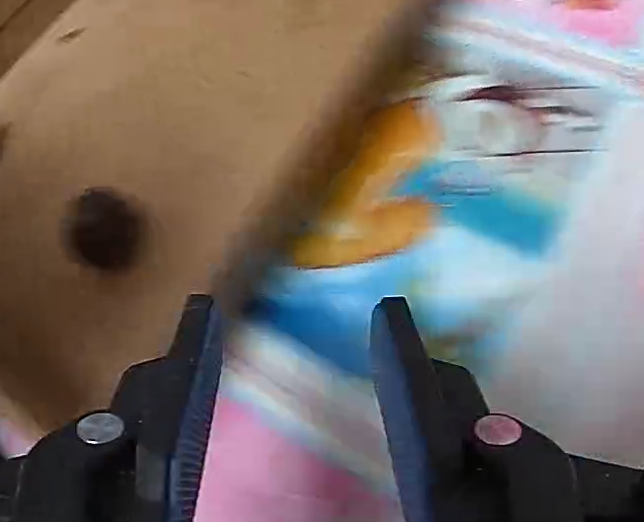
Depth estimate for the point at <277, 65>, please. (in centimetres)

22.4 centimetres

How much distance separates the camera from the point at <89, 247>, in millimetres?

188 millimetres

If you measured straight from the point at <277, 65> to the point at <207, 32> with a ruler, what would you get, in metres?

0.044 metres

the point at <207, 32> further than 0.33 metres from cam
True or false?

false

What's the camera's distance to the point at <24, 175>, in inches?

9.1 inches

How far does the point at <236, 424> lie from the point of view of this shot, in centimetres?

16.8 centimetres

